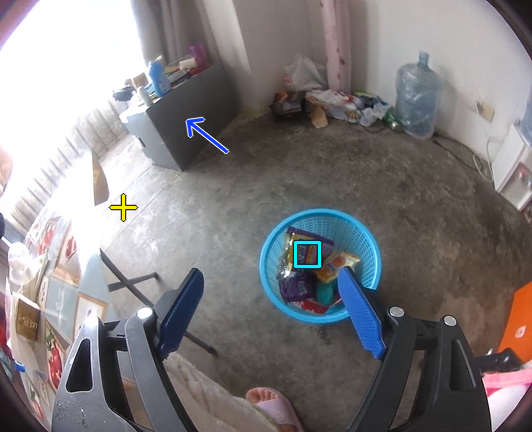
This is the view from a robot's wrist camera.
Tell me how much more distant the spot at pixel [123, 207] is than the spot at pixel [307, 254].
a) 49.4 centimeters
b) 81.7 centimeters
a)

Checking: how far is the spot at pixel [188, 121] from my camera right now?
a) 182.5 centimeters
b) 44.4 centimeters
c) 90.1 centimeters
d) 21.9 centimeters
c)

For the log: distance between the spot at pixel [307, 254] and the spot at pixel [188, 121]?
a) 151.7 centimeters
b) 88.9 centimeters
b)

